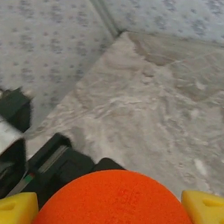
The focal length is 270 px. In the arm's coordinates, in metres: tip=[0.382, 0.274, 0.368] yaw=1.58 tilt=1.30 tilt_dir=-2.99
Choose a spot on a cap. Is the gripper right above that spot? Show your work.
Cap: at (111, 220)
Where the gripper would land: (108, 205)
Offset right in the picture ≈ 0.007 m
Offset up in the picture ≈ -0.011 m
Picture right, in the arm's axes = (cos(yaw), sin(yaw)) = (cos(1.58), sin(1.58)) = (-0.009, 1.000)
Picture up, in the arm's axes = (-sin(yaw), cos(yaw)) = (-1.000, -0.009)
Move = offset right × picture right + offset up × picture up = 0.007 × (-0.009, 1.000) + (-0.011) × (-1.000, -0.009) = (0.011, 0.007) m
Goal = tip + move = (0.382, 0.274) + (0.011, 0.007) = (0.393, 0.281) m
Length of the move = √(0.011² + 0.007²) = 0.013 m
Lined up (within 0.02 m)? 0.013 < 0.02, so yes
